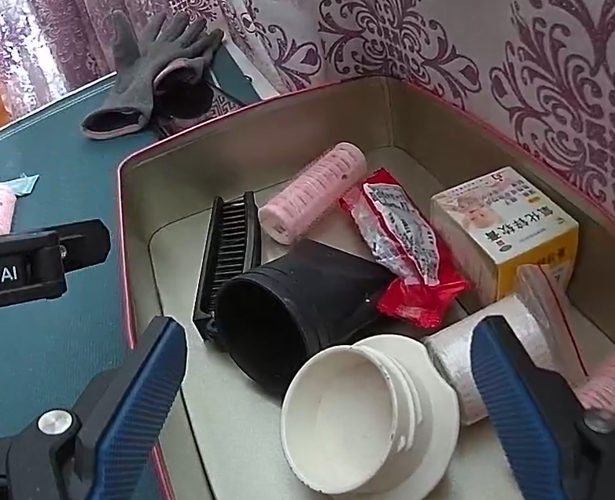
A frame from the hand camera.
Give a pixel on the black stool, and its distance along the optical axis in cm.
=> no black stool visible
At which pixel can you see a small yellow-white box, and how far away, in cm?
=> (502, 231), 18.2 centimeters
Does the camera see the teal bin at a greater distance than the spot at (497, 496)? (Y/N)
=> not in this picture
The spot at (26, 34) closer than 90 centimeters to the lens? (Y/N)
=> Y
